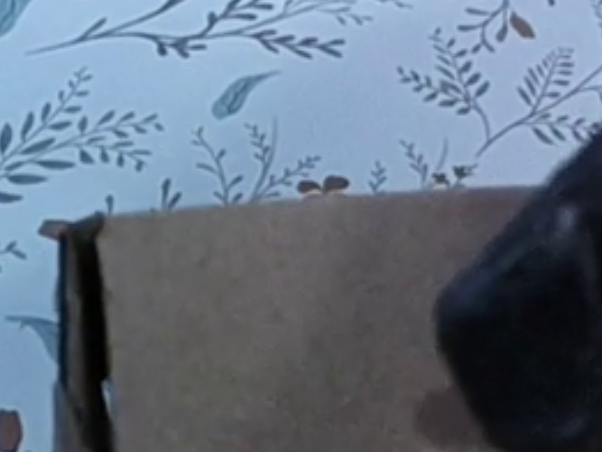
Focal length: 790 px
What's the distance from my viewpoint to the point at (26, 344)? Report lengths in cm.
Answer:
15.3 centimeters.
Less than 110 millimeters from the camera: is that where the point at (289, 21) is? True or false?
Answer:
False.
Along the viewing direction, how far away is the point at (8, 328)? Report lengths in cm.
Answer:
15.4 centimeters.
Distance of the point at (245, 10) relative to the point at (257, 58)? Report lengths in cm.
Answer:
2.2 centimeters.
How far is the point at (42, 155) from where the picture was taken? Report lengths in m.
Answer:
0.183 meters.
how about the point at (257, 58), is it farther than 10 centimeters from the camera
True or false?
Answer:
True.
